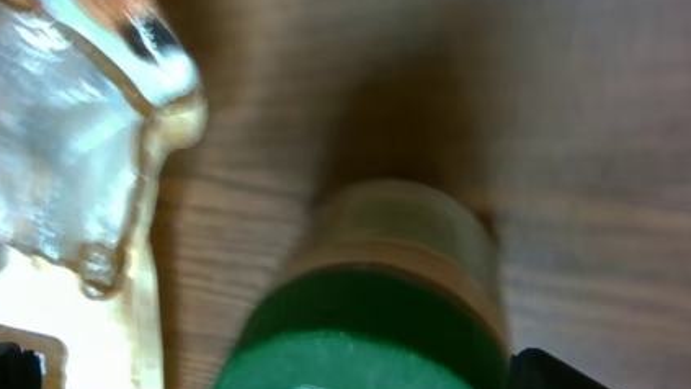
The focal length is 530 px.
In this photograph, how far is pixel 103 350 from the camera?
195mm

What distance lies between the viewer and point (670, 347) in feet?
0.587

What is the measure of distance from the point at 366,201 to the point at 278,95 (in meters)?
0.046

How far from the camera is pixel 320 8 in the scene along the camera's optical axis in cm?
16.0

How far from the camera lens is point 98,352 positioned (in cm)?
19.6

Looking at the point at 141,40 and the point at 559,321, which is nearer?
the point at 141,40

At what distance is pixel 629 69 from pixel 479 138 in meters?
0.042

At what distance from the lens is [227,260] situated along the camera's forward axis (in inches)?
7.85

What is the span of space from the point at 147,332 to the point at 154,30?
11.5cm

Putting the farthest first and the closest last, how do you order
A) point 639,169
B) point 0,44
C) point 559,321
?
point 559,321
point 639,169
point 0,44

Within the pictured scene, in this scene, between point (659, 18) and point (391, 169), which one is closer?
point (659, 18)

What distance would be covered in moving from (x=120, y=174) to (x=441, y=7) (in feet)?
0.359

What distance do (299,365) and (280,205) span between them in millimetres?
93

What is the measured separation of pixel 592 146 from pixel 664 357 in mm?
74

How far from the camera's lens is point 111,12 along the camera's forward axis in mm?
137

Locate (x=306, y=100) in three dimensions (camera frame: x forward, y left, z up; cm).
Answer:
(17.1, 1.3, 3.0)

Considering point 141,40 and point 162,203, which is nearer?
point 141,40

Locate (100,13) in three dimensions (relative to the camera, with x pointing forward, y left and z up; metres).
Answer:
(0.137, 0.067, 0.050)

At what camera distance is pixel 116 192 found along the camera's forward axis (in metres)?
0.163

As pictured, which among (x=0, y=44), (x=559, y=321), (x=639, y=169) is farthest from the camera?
(x=559, y=321)

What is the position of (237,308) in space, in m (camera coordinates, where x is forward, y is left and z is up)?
(0.206, 0.043, -0.045)

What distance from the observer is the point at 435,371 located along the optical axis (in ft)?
0.311

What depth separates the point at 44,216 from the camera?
0.168 metres
